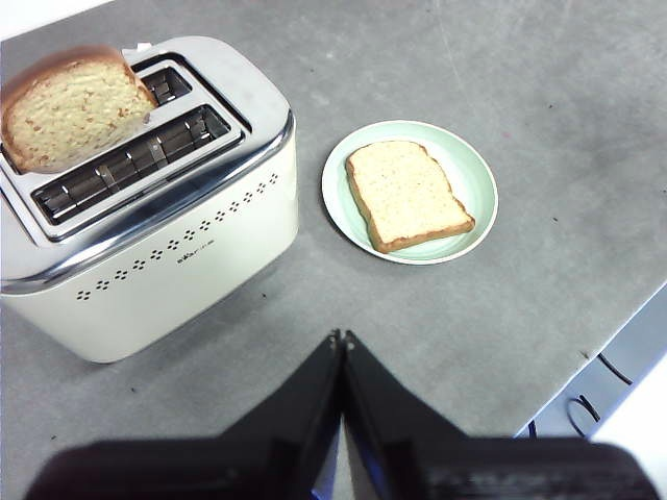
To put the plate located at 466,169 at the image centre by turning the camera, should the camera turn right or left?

right

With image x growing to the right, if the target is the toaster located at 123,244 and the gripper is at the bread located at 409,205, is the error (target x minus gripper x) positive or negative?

negative

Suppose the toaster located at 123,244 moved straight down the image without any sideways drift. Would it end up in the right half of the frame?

no

